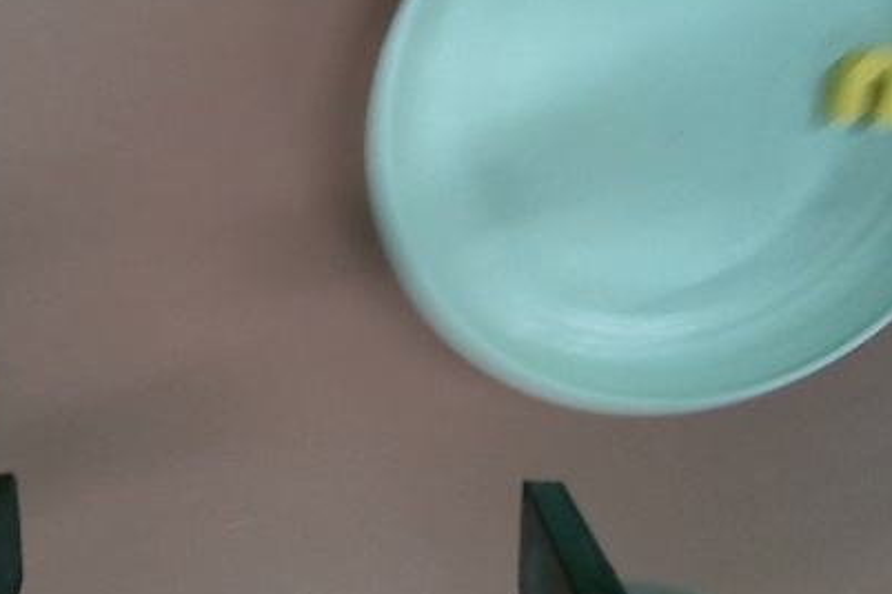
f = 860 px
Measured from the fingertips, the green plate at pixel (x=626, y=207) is 174 mm away.
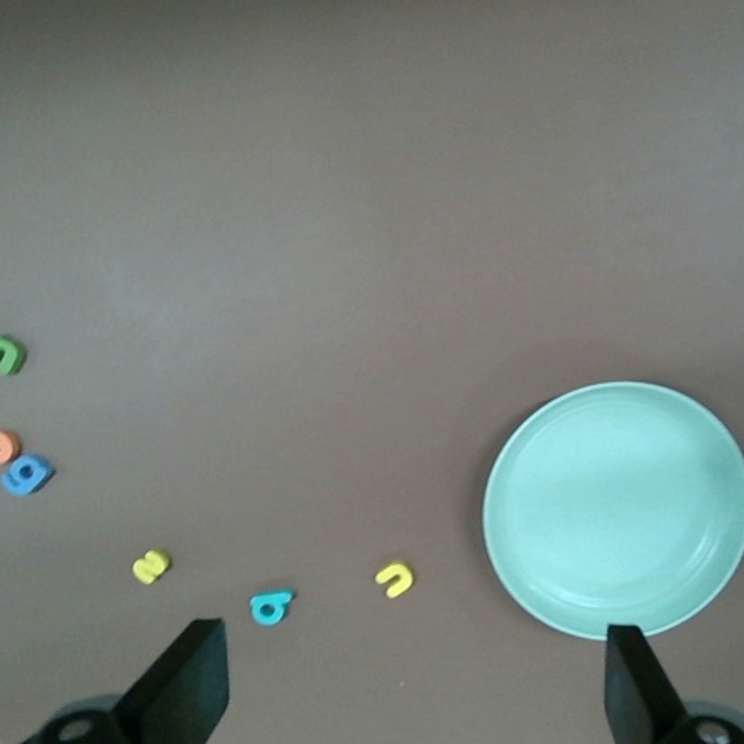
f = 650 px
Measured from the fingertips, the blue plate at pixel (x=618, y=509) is 356 mm away.
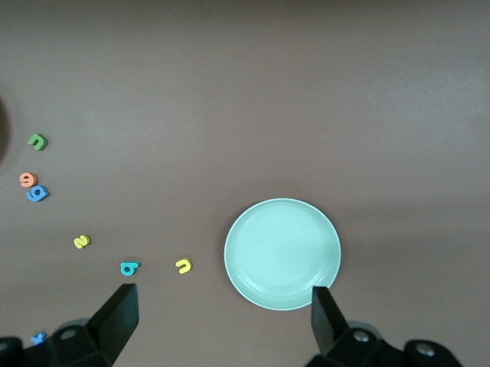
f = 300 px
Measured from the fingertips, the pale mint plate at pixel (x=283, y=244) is 369 mm away.
